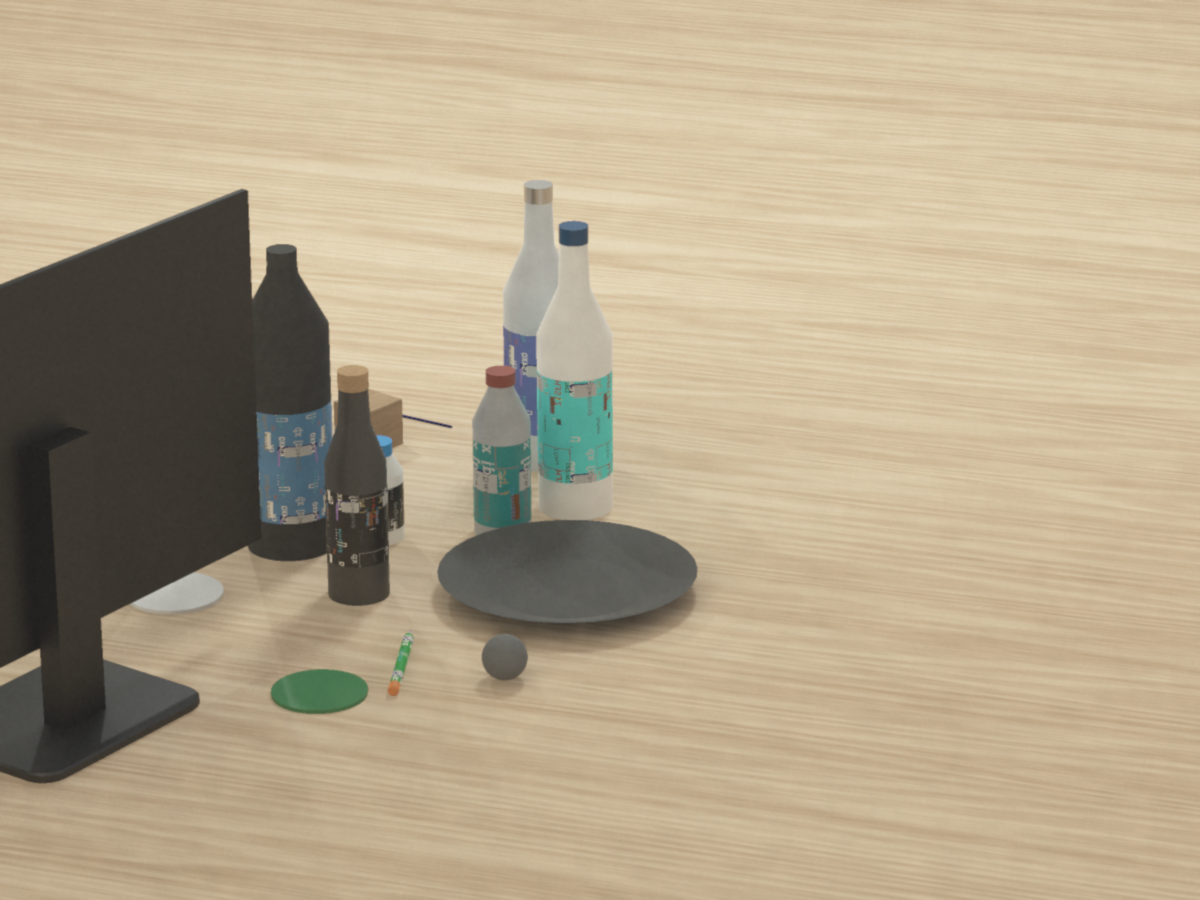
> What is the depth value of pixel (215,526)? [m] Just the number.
3.97
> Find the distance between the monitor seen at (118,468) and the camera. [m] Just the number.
3.83
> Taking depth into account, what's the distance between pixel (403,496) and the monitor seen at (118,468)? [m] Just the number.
0.46
